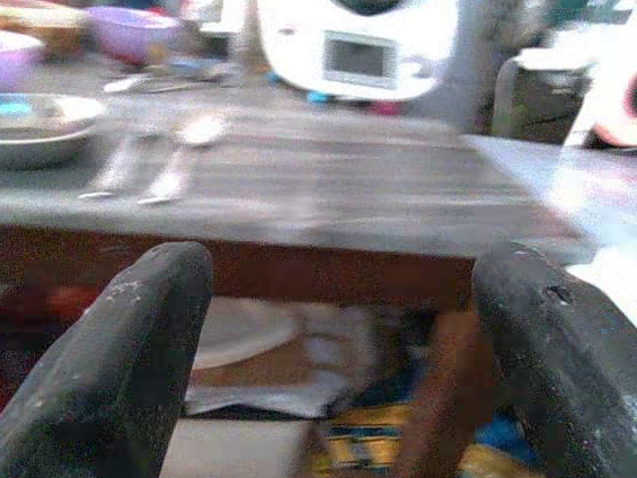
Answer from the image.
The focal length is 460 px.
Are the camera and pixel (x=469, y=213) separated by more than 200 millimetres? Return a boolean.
true
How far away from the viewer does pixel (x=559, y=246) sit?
373 millimetres
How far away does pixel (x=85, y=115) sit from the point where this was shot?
409 millimetres
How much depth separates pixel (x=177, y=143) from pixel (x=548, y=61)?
308 millimetres
